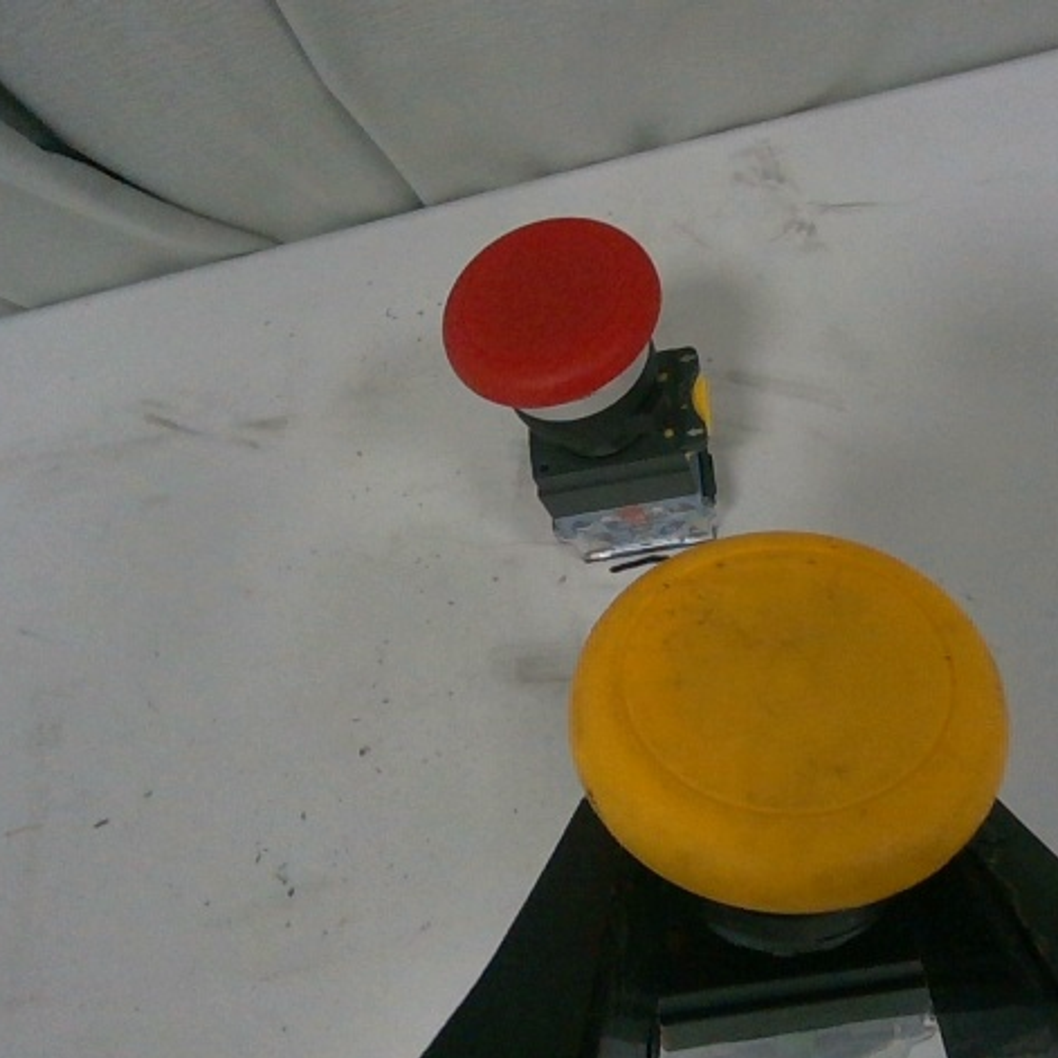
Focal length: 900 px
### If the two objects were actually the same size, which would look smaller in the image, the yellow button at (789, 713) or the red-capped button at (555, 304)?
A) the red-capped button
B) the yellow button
A) the red-capped button

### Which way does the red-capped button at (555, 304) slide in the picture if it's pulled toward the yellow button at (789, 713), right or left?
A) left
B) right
B) right

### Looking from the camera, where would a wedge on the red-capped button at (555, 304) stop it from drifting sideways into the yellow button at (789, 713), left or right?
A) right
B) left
A) right

